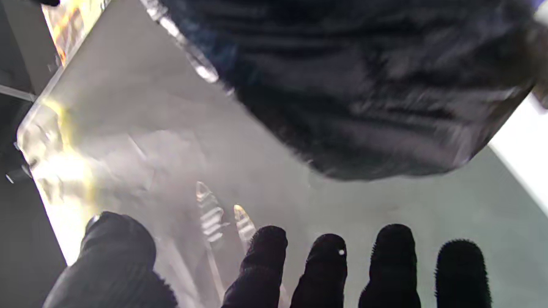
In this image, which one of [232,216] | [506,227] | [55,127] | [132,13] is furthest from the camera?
[55,127]

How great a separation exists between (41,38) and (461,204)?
3.94m

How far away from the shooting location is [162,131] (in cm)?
84.9

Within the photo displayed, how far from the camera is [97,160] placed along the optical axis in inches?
37.69

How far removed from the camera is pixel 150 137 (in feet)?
2.84

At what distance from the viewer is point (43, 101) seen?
1.13m

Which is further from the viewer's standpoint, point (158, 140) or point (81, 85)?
point (81, 85)

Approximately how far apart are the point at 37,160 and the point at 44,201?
0.15 m

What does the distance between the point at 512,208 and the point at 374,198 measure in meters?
0.21

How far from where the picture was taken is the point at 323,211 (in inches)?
24.34

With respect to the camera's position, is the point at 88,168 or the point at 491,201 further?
the point at 88,168

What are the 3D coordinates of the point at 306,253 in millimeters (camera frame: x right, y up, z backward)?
(62, -189, -614)

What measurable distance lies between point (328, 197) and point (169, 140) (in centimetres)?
42.7

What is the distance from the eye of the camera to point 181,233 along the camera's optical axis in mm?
776

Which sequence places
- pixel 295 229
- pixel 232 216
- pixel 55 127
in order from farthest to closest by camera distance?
pixel 55 127 > pixel 232 216 > pixel 295 229

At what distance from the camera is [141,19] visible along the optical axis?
3.092ft

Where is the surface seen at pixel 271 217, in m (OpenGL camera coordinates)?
(-0.003, -0.129, -0.671)

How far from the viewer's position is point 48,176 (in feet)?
3.49

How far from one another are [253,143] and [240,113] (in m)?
0.07

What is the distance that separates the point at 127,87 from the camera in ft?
3.07

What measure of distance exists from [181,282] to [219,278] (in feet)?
0.36

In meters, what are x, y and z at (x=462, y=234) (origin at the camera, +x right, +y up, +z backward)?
(0.297, -0.127, -0.497)
